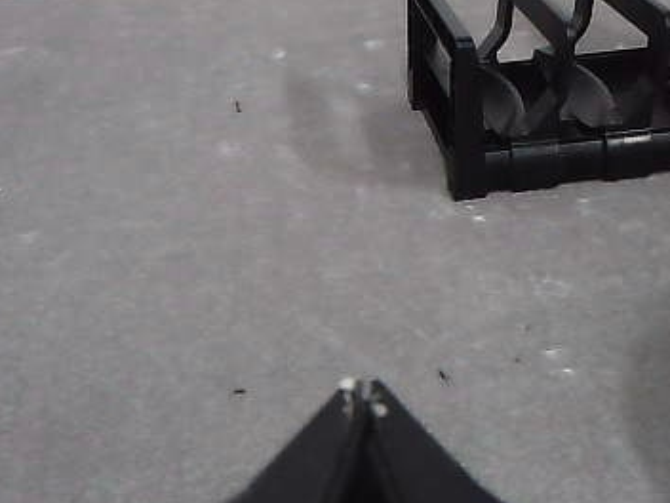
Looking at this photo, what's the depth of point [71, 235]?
Depth: 399 mm.
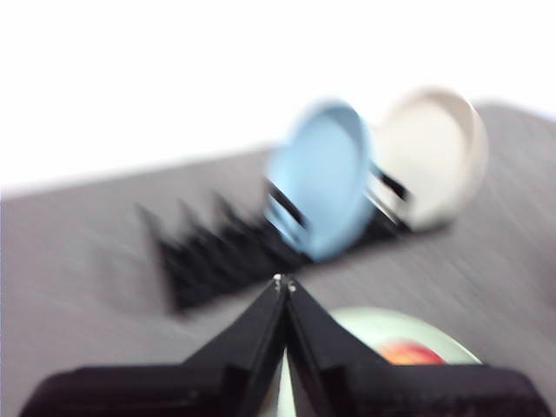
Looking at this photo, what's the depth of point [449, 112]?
Depth: 533 mm.
